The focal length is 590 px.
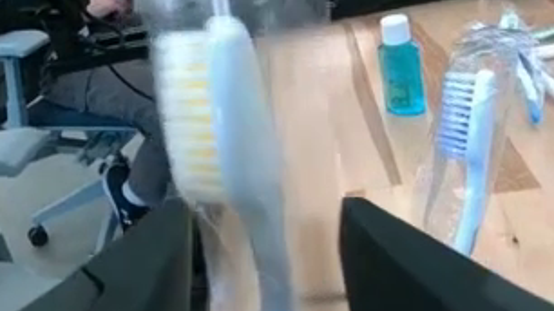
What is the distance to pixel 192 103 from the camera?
0.099 meters

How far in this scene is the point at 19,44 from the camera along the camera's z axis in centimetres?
126.6

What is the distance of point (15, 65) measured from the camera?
134.8 centimetres

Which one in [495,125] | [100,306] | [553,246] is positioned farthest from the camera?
[553,246]

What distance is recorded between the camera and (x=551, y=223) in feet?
1.323

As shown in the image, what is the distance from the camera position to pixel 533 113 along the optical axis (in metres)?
0.507

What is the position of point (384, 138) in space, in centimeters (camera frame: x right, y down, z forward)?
(9.2, -1.6, 52.5)

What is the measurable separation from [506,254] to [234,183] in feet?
1.072

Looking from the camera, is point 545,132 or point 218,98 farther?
point 545,132

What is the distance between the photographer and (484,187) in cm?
20.4

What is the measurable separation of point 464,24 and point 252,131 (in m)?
0.651

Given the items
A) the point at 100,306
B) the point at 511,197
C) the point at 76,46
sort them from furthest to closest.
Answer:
the point at 76,46, the point at 511,197, the point at 100,306

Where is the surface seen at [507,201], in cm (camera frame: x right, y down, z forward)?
(15.7, 3.1, 42.7)

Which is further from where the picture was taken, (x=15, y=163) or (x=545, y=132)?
(x=15, y=163)

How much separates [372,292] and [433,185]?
0.401 feet

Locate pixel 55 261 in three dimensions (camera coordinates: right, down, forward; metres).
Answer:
(-0.713, 0.340, 1.840)

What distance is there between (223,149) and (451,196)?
126mm

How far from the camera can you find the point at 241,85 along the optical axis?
0.324 feet

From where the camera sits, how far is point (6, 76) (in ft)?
4.554

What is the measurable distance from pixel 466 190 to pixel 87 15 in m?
0.724

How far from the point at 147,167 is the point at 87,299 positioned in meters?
1.501

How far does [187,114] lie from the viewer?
0.099 meters

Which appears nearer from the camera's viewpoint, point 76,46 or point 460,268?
point 460,268
